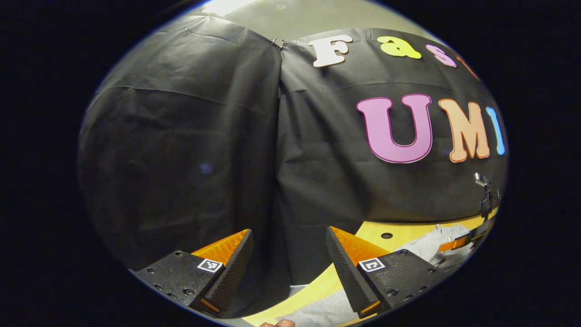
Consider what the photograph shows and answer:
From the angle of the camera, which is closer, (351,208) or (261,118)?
(261,118)

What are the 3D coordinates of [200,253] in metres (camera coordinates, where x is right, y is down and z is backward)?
(-0.069, 0.076, -0.076)

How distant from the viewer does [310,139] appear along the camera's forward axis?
626 mm

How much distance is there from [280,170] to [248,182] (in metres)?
0.200

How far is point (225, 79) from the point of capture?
0.347m

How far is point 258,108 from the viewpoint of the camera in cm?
49.0

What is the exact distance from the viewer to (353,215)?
0.596m

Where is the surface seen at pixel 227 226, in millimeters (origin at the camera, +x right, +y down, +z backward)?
(-199, 217, -392)

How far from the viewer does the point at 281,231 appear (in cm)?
64.7

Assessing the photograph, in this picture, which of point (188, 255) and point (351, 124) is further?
point (351, 124)

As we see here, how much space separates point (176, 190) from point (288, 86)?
69.0cm

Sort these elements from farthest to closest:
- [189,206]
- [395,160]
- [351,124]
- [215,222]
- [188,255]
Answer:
1. [351,124]
2. [395,160]
3. [215,222]
4. [189,206]
5. [188,255]

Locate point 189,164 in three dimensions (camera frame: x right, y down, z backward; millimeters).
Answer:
(-250, -3, -297)

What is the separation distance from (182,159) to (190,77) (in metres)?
0.257

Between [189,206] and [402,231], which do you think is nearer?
[189,206]

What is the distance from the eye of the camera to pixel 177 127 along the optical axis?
26.1 centimetres

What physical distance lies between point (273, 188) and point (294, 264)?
53.2 centimetres

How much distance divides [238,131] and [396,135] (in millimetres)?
577

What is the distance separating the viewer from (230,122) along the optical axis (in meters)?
0.384

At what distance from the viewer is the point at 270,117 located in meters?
0.567

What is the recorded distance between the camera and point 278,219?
64.8 cm

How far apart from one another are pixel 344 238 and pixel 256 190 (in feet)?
1.487

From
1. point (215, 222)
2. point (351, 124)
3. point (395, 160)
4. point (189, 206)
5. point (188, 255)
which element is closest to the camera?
point (188, 255)
